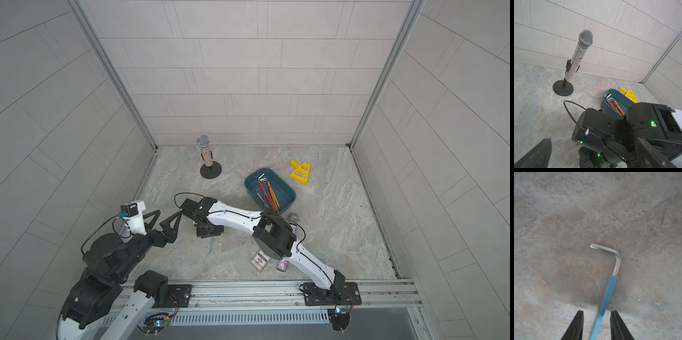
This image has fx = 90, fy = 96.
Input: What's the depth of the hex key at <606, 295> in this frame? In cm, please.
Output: The hex key at <606, 295> sits about 9.1 cm away.
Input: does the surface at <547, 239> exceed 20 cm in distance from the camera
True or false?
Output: false
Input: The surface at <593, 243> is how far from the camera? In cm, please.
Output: Roughly 8.0 cm from the viewpoint.
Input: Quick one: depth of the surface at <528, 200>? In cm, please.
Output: The depth is 7.8 cm.
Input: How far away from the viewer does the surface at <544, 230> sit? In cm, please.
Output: 8.3 cm or so.
